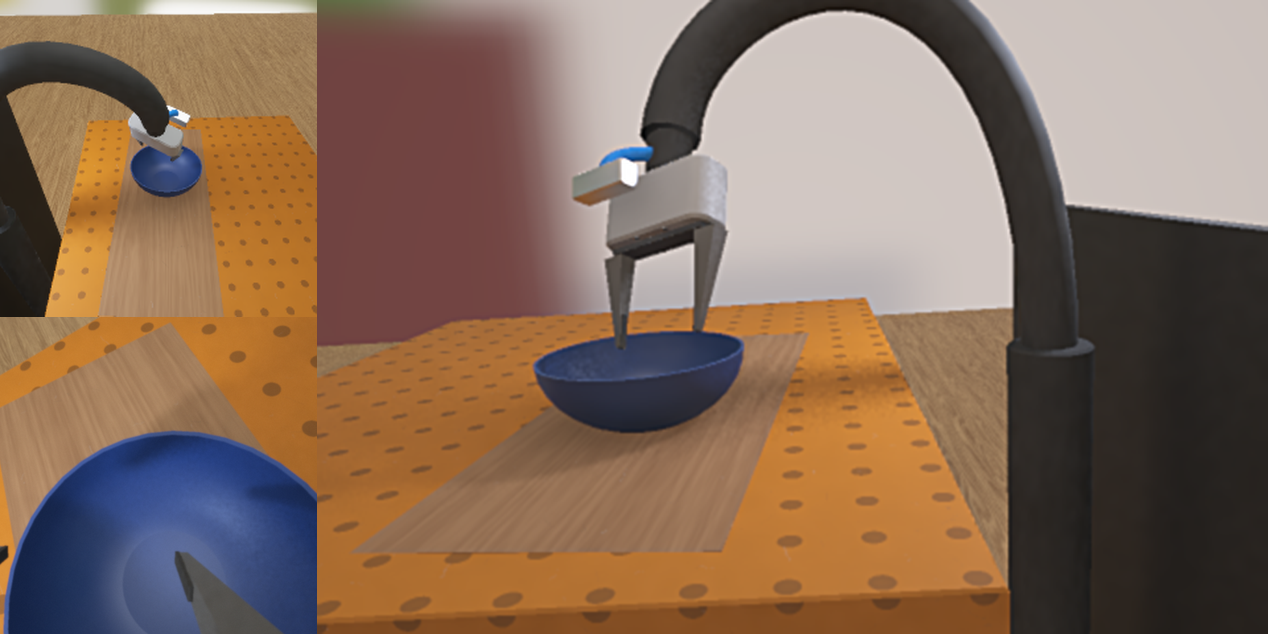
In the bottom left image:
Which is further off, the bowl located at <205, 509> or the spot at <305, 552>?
bowl located at <205, 509>
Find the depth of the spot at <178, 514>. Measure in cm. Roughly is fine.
20
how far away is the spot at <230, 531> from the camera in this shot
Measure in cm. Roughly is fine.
19
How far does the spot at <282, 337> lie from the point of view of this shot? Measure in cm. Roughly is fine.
26
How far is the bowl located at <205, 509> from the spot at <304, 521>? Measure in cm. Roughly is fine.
6
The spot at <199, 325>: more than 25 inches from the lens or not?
No
